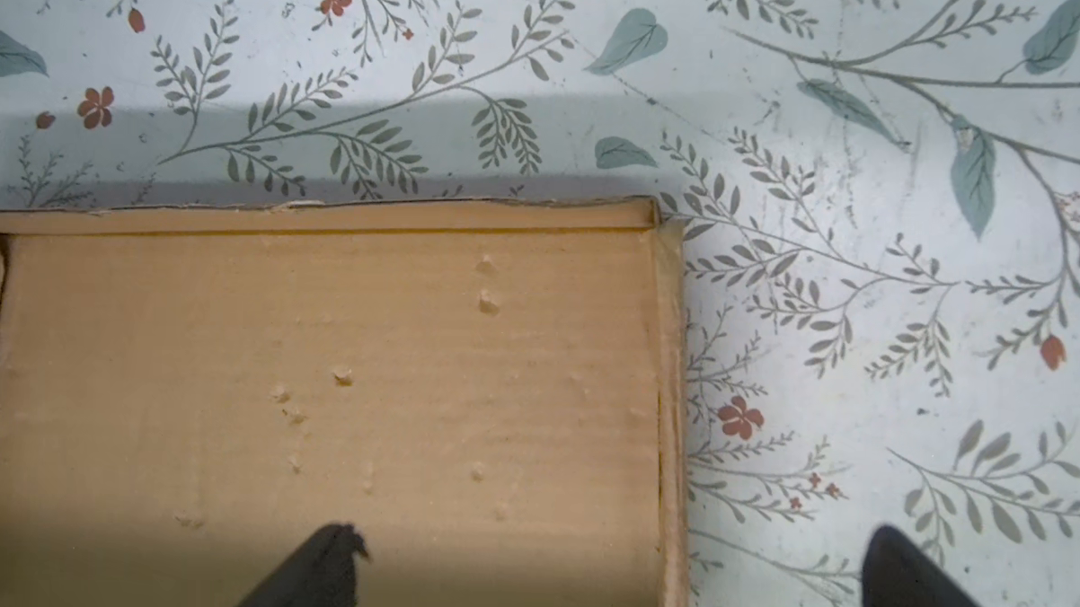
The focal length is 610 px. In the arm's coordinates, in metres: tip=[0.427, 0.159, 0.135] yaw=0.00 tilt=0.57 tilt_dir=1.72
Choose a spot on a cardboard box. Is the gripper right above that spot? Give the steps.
Cardboard box: at (99, 401)
Going straight down, the gripper lands at: (638, 398)
Offset right in the picture ≈ -0.211 m
Offset up in the picture ≈ -0.003 m
Picture right, in the arm's axes = (cos(yaw), sin(yaw)) = (cos(0.00), sin(0.00)) = (1.000, 0.000)
Picture up, in the arm's axes = (-sin(yaw), cos(yaw)) = (0.000, 1.000)
Move = offset right × picture right + offset up × picture up = -0.211 × (1.000, 0.000) + (-0.003) × (0.000, 1.000) = (-0.211, -0.003) m
New position = tip + move = (0.427, 0.159) + (-0.211, -0.003) = (0.216, 0.156) m
Length of the move = √((-0.211)² + (-0.003)²) = 0.211 m
Lined up (within 0.02 m)? 0.211 ≥ 0.02, so no
